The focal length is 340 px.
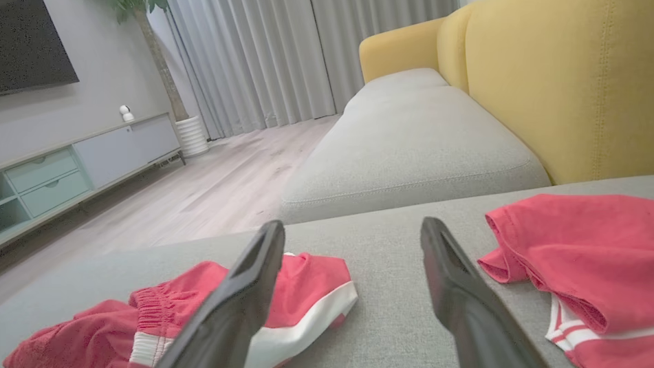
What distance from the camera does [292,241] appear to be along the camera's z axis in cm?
44.3

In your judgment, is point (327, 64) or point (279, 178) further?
point (327, 64)

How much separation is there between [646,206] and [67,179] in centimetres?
269.9

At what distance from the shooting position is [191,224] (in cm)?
172.8

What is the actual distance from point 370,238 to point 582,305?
0.227 metres

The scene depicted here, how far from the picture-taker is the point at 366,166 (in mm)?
730

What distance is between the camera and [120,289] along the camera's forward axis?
440mm

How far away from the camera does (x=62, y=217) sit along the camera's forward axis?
2545 millimetres

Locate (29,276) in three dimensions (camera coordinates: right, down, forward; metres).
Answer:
(-1.427, 0.445, 1.635)

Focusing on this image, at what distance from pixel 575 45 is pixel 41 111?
3.126m

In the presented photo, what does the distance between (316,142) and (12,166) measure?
1905 millimetres

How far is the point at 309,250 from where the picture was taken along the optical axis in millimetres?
408

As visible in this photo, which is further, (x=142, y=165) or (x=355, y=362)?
(x=142, y=165)

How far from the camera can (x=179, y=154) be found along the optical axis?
3443 mm

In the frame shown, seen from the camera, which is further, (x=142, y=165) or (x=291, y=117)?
(x=291, y=117)

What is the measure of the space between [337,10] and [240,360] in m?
4.009

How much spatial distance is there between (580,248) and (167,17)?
4.594 meters

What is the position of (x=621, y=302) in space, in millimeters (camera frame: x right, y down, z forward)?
(189, 76, 198)

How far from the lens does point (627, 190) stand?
1.253 ft

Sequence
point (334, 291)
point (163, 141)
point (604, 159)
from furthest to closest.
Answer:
1. point (163, 141)
2. point (604, 159)
3. point (334, 291)

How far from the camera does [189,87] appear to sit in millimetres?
4186

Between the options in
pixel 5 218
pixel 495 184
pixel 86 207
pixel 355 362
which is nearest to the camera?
pixel 355 362

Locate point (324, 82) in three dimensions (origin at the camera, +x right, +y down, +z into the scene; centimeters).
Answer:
(-2.9, -114.6, 392.4)
